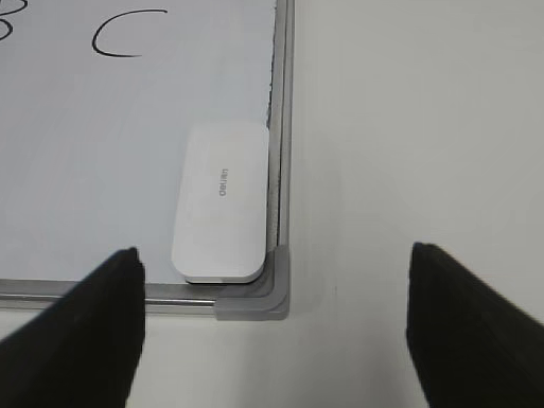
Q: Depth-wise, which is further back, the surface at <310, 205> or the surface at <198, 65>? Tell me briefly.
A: Probably the surface at <198, 65>.
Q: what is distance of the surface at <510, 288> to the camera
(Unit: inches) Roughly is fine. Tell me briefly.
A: 14 in from the camera.
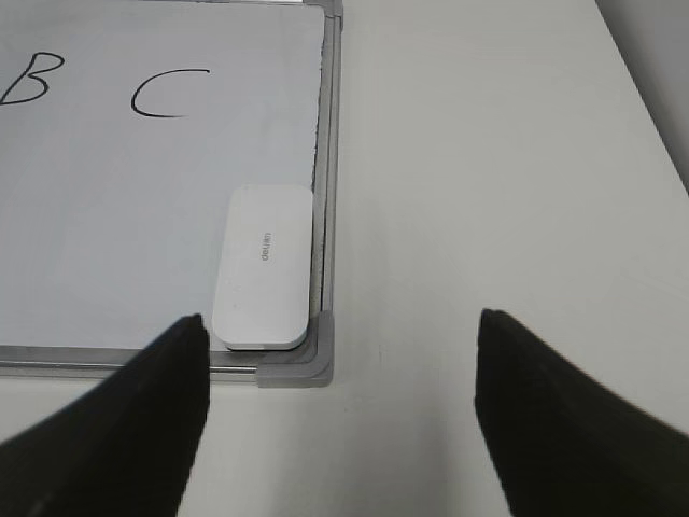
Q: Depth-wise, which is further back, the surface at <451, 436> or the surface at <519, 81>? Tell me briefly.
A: Probably the surface at <519, 81>.
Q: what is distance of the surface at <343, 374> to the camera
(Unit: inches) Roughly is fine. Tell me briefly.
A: 13 in from the camera.
